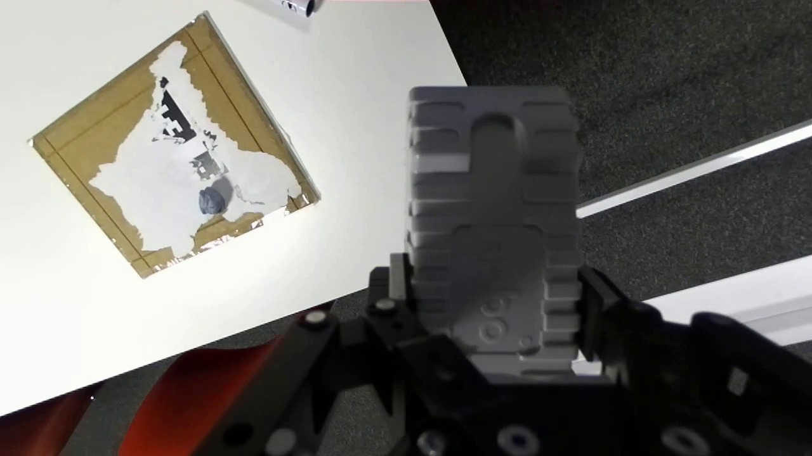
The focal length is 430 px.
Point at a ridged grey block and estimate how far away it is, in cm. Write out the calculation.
Pixel: (495, 157)
Edges: (407, 232), (578, 233)
Span in the image = sqrt((578 - 407)^2 + (233 - 232)^2) = 171 px
True span: about 5.5 cm
Depth = focal length * true span / span in the image = 430 * 5.5 / 171 = 13.8 cm
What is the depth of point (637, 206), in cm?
115.8
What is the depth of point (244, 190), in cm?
48.9
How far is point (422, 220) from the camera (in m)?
0.138
